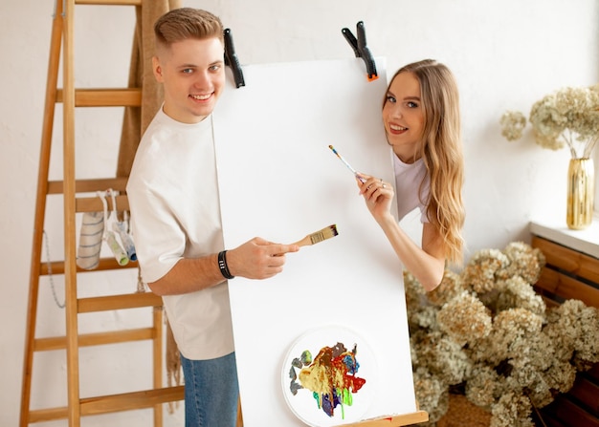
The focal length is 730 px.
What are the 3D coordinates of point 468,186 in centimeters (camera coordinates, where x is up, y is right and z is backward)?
(10, 64, -277)

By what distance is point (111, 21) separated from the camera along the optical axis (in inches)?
91.8

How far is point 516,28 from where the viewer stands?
2680mm

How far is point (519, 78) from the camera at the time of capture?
8.93 feet

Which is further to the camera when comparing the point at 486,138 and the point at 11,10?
the point at 486,138

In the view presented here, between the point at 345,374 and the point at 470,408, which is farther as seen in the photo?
the point at 470,408

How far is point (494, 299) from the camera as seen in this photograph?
2.68m

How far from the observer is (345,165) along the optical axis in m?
1.71

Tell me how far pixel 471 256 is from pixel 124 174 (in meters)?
1.41

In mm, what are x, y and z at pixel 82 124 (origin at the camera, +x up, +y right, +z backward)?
(295, -717, -2404)

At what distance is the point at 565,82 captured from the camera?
276cm

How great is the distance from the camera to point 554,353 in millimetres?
2463

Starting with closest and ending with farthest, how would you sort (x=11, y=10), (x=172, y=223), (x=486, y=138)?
(x=172, y=223), (x=11, y=10), (x=486, y=138)

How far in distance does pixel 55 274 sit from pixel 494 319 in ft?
4.88

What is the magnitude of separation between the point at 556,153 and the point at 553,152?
1 cm

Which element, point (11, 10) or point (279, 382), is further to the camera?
point (11, 10)

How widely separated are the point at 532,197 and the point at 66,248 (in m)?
1.82

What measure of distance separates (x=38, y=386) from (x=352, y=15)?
1.71m

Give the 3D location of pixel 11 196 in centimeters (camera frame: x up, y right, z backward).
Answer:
(6, -95, -240)

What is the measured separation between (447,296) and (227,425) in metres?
1.09

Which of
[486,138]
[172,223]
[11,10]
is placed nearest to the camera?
[172,223]

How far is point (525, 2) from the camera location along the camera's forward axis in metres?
2.67

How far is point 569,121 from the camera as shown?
8.21ft
